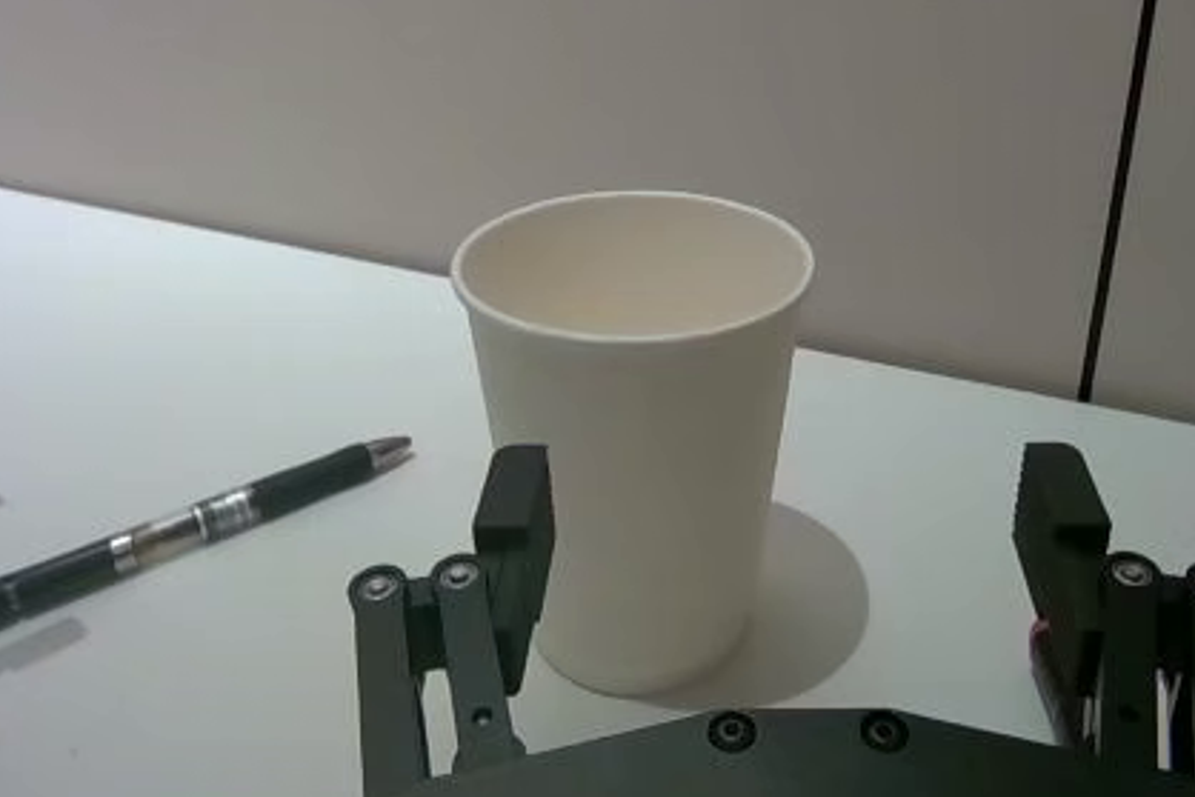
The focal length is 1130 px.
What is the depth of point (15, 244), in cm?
54.7
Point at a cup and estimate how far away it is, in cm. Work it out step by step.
Pixel: (630, 312)
Opposite edges: (615, 191), (722, 656)
Size in pixels = √((722 − 615)² + (656 − 191)²) = 477 px
Actual size ≈ 12.8 cm
Depth = focal length × actual size / size in pixels = 1130 × 12.8 / 477 = 30.3 cm
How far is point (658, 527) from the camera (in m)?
0.262
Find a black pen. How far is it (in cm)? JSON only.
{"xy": [1, 601], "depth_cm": 31.1}
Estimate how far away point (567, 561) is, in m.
0.273
